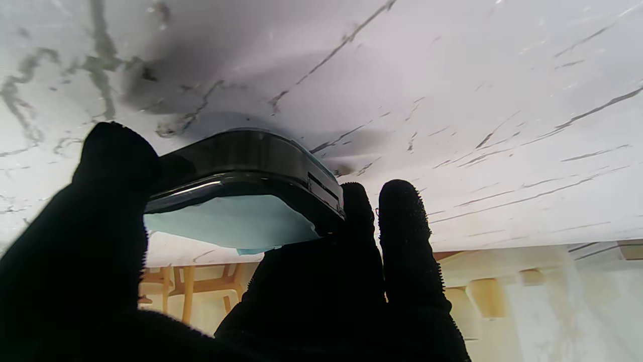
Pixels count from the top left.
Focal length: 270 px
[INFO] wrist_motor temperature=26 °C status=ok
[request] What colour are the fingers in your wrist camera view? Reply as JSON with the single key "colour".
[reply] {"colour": "black"}
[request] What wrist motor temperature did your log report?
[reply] 26 °C
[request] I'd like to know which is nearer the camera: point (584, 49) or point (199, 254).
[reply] point (584, 49)
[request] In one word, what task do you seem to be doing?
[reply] Grasping
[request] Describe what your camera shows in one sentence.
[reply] Black fingers hold a glossy, rounded black object with a pale blue-green side against a white, grey-veined surface, with wooden furniture in the background.
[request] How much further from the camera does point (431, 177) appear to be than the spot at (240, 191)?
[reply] roughly 65 mm
